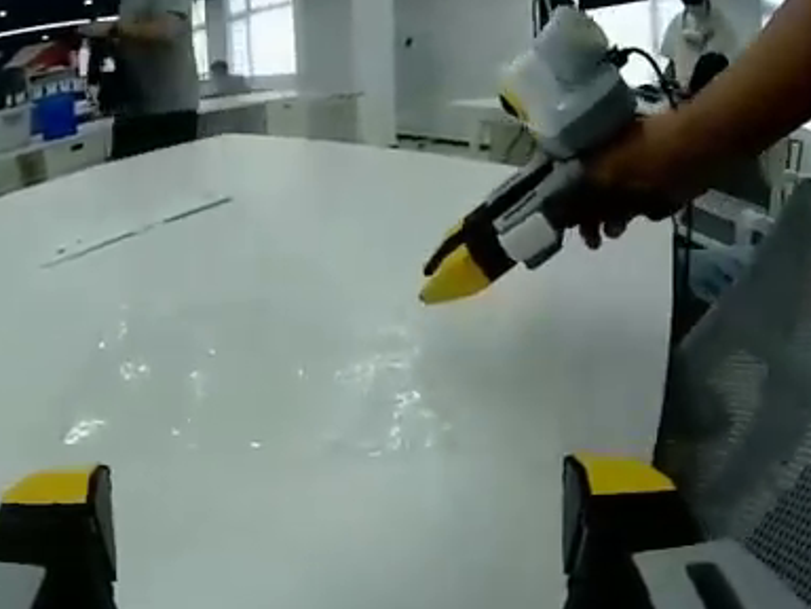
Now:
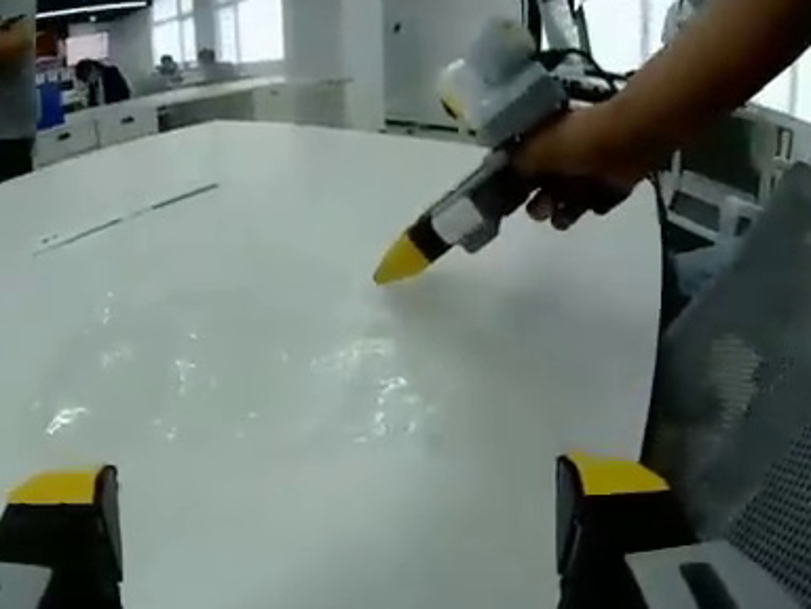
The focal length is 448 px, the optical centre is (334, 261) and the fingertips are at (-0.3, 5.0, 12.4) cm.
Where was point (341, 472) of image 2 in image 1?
[356, 485]
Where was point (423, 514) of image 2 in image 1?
[436, 527]
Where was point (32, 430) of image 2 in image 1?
[44, 439]
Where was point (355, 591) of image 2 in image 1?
[367, 602]
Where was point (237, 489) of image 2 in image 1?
[251, 500]
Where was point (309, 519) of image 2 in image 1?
[323, 530]
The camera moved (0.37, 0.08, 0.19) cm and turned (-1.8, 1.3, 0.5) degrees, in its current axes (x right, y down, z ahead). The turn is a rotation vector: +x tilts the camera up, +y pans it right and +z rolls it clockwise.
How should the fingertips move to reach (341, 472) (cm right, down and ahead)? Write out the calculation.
Same point in image 1: (356, 485)
Lens distortion: too large to triangulate
Estimated depth ≈ 19.9 cm
Right of the camera ≈ 0.3 cm
Down from the camera ≈ 10.2 cm
From the fingertips = (right, down, depth) − fingertips = (0.3, 10.2, 19.9) − (-0.3, 5.0, 12.4) = (0.6, 5.2, 7.5) cm
Would closing now pinch that exact spot? no
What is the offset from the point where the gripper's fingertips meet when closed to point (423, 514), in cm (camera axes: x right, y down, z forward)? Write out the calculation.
Same point in image 1: (436, 527)
Lens distortion: too large to triangulate
Estimated depth ≈ 17.4 cm
Right of the camera ≈ 3.9 cm
Down from the camera ≈ 11.3 cm
From the fingertips = (right, down, depth) − fingertips = (3.9, 11.3, 17.4) − (-0.3, 5.0, 12.4) = (4.2, 6.3, 5.0) cm
Would closing now pinch that exact spot? no
